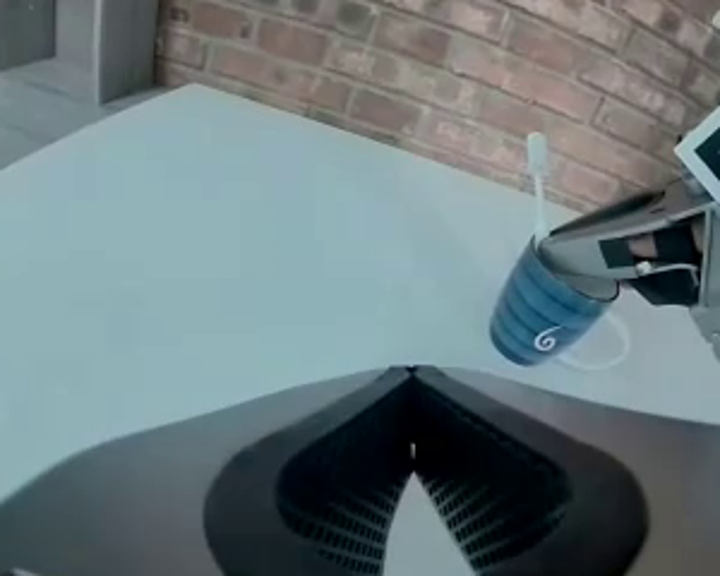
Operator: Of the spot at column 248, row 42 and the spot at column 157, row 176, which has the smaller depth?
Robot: the spot at column 157, row 176
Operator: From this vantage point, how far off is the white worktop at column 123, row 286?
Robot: approx. 0.250 meters
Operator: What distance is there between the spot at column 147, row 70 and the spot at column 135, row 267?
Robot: approx. 0.435 meters
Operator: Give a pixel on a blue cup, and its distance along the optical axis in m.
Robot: column 548, row 310, 0.225 meters
